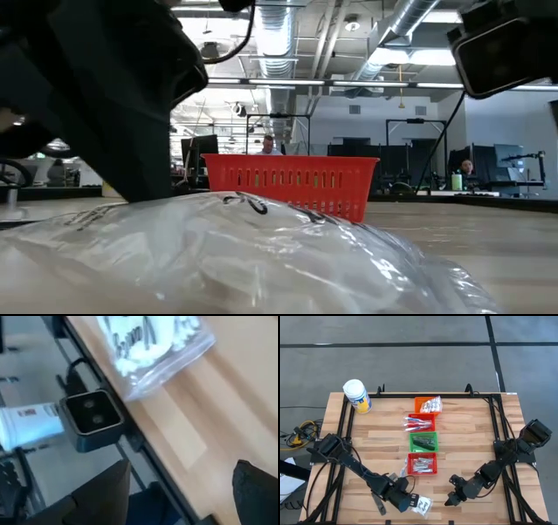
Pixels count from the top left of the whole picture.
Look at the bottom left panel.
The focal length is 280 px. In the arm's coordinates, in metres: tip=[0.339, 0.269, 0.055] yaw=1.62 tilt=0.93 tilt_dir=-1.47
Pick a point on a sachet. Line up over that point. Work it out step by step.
Sachet: pixel (142, 324)
Going straight down, the gripper lands at: (273, 430)
Error right in the image ≈ -0.104 m
Error up in the image ≈ 0.048 m
Image right, in the arm's axes = (cos(yaw), sin(yaw)) = (cos(1.62), sin(1.62)) = (-0.049, 0.999)
Image up, in the arm's axes = (-sin(yaw), cos(yaw)) = (-0.999, -0.049)
Move = error right · image right + error up · image up = -0.104 · (-0.049, 0.999) + 0.048 · (-0.999, -0.049) = (-0.043, -0.106) m
Target = tip + move = (0.339, 0.269) + (-0.043, -0.106) = (0.296, 0.163) m
Distance to move = √((-0.043)² + (-0.106)²) = 0.114 m
Lined up before the move (within 0.02 m)? 0.114 ≥ 0.02, so no
